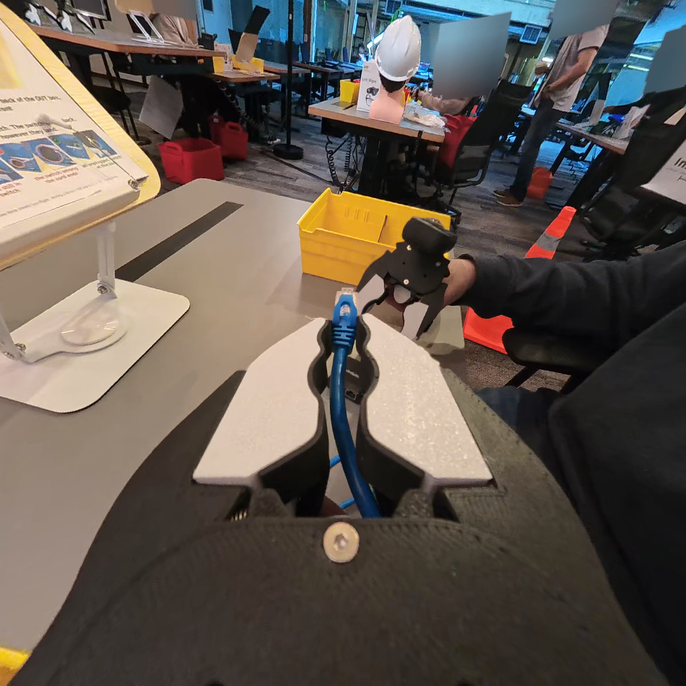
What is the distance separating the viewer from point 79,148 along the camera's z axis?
1.054ft

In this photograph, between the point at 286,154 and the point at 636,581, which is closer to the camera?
the point at 636,581

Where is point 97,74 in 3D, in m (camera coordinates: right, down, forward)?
(-3.808, -4.168, 4.468)

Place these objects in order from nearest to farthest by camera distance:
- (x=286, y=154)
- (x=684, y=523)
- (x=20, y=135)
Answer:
(x=684, y=523)
(x=20, y=135)
(x=286, y=154)

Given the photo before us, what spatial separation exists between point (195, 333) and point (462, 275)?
1.285ft

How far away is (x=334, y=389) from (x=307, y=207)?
0.808 meters

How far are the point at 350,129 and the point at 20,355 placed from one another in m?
1.844

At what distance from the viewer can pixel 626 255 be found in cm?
220.6

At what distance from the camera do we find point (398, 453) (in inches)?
2.65

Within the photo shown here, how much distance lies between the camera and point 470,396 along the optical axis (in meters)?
0.083

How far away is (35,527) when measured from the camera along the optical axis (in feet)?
0.813

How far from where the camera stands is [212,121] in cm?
288.6

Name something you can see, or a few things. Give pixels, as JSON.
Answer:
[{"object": "blue cord", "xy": [338, 389]}]

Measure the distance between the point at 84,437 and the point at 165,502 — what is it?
0.347 meters

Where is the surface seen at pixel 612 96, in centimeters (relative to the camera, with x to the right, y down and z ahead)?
(392.5, -358.7, 418.5)

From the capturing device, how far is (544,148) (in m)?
4.954

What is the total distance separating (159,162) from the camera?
279.0 cm

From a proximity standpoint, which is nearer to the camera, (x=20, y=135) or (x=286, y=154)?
(x=20, y=135)
